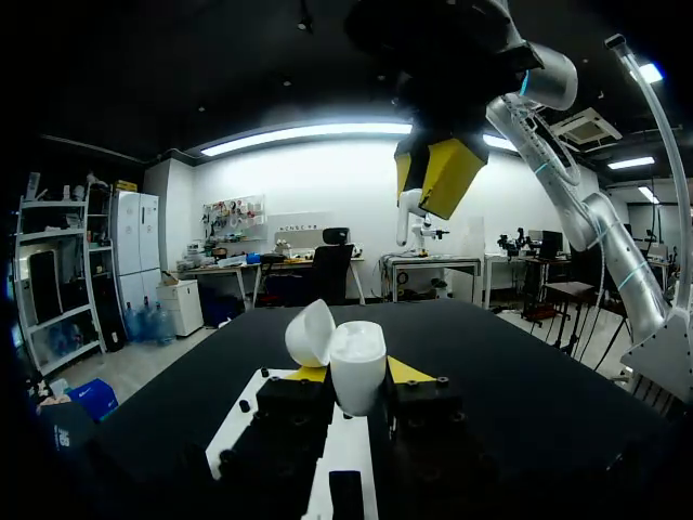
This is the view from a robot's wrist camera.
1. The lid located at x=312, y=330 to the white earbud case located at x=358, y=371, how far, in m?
0.031 m.
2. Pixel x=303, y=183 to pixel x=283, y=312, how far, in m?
2.787 m.
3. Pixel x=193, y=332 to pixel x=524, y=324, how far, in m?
3.911 m.
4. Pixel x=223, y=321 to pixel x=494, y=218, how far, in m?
4.048 m.
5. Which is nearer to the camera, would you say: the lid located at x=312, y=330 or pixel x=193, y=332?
The lid located at x=312, y=330.
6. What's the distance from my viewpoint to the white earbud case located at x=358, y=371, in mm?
91 mm.
